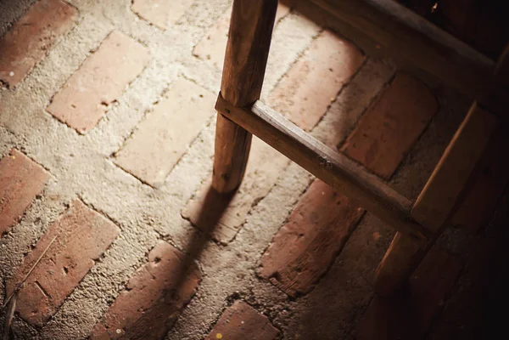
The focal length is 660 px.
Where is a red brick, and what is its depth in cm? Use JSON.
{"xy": [61, 261], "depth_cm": 98.2}
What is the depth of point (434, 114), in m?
1.090
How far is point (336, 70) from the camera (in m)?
1.121
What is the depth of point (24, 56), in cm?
110.6
